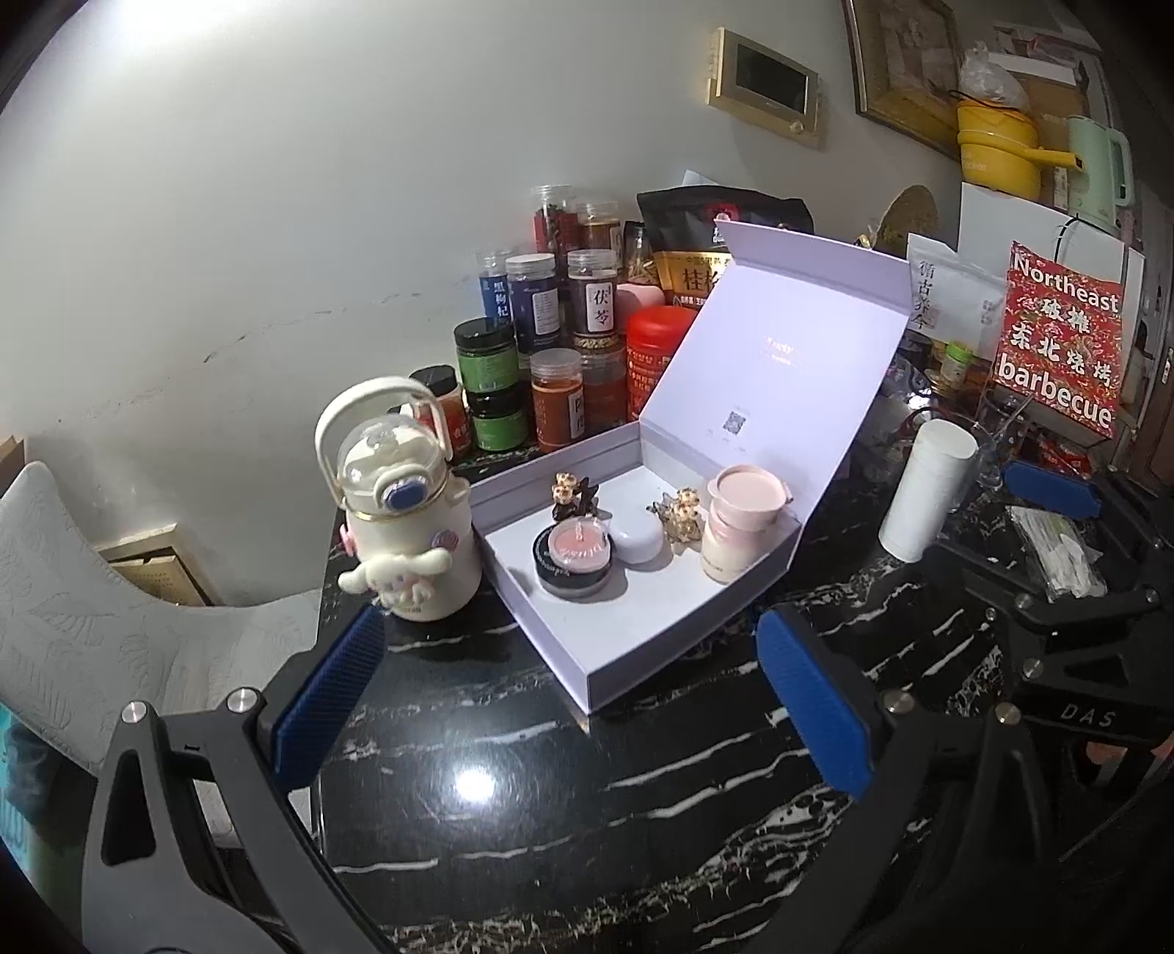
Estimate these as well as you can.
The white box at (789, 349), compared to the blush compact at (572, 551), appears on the right side in the image.
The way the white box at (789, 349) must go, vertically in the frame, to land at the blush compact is down.
